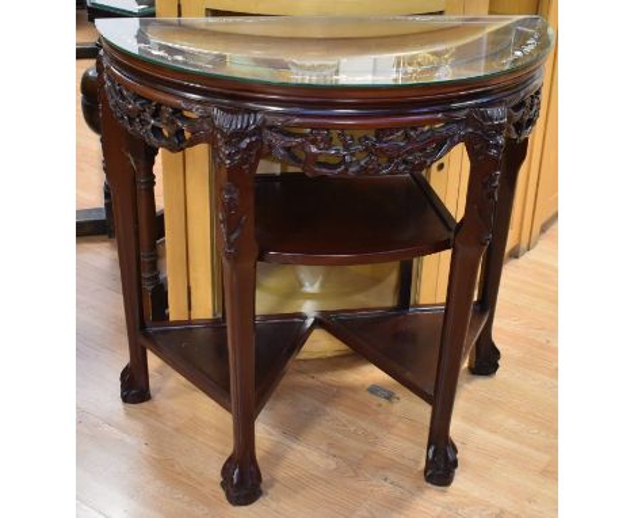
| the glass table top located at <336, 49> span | 0.82 m |
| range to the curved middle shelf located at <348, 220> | 2.65 m |
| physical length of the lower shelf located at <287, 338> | 0.71 m |
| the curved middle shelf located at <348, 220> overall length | 0.40 m |
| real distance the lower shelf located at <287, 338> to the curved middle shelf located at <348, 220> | 0.35 m |
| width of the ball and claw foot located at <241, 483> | 0.08 m |
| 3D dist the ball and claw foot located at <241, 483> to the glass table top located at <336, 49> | 0.88 m |
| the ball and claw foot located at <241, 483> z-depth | 2.61 m |
